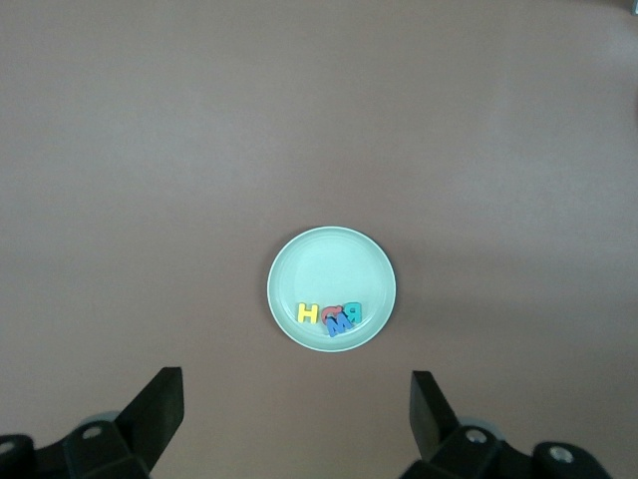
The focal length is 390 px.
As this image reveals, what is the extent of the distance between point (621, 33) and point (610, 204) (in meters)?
0.26

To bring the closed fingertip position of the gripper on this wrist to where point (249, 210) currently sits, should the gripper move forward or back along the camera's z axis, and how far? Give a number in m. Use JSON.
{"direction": "forward", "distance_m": 0.445}

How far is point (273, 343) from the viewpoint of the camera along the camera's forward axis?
636 millimetres

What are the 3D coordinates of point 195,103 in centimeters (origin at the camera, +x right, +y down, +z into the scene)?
(-19.3, -21.5, 58.8)

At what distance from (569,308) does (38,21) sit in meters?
0.94

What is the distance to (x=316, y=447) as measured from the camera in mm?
660

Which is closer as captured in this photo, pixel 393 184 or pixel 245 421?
pixel 393 184

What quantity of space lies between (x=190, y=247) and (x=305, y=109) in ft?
0.93

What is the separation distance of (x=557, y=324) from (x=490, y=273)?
0.15 meters

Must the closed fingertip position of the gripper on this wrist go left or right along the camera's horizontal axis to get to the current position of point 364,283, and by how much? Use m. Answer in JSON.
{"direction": "right", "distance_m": 0.078}

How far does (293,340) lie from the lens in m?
0.64

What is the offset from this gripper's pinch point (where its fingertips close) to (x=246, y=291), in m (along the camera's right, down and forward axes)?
(-0.112, 0.015, 0.460)

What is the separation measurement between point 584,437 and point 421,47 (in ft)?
2.34

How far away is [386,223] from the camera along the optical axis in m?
0.62

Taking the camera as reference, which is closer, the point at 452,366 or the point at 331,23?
the point at 331,23

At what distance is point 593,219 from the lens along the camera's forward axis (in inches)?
24.53

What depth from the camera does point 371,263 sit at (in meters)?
0.62

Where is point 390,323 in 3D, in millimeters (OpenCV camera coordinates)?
(112, 132, 636)

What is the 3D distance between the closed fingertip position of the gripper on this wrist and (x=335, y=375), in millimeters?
507

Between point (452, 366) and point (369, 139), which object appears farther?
point (452, 366)

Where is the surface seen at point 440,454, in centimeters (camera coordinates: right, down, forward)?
(3.0, 5.3, 9.6)

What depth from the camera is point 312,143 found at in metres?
0.60

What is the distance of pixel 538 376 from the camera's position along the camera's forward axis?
0.65m

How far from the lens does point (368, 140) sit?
0.60 m

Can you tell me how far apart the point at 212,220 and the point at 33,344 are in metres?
0.36
